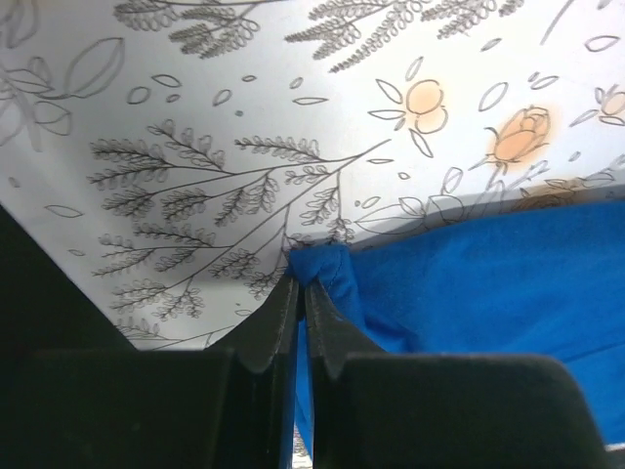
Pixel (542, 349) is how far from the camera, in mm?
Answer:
184 millimetres
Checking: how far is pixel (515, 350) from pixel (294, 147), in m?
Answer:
0.142 metres
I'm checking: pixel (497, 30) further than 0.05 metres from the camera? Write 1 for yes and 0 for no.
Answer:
1
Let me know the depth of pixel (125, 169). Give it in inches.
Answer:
4.4 inches
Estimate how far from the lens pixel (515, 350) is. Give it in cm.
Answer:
17.6 centimetres
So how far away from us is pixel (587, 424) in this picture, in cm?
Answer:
3.0 centimetres
